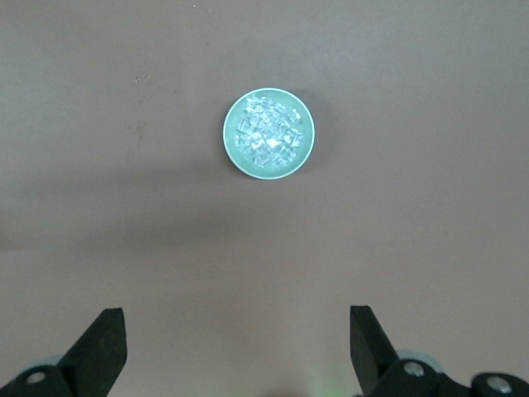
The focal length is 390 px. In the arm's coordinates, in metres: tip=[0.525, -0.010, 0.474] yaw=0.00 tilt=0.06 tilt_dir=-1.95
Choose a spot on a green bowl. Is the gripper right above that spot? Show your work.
Green bowl: at (244, 161)
Going straight down, the gripper lands at: (260, 161)
Error right in the image ≈ -0.023 m
Error up in the image ≈ 0.002 m
Image right, in the arm's axes = (cos(yaw), sin(yaw)) = (cos(0.00), sin(0.00)) = (1.000, 0.000)
Image up, in the arm's axes = (-sin(yaw), cos(yaw)) = (0.000, 1.000)
Move = error right * image right + error up * image up = -0.023 * (1.000, 0.000) + 0.002 * (0.000, 1.000) = (-0.023, 0.002) m
Target = tip + move = (0.525, -0.010) + (-0.023, 0.002) = (0.502, -0.008) m
Distance to move = sqrt((-0.023)^2 + 0.002^2) = 0.023 m
Lined up (within 0.02 m)? 0.023 >= 0.02, so no
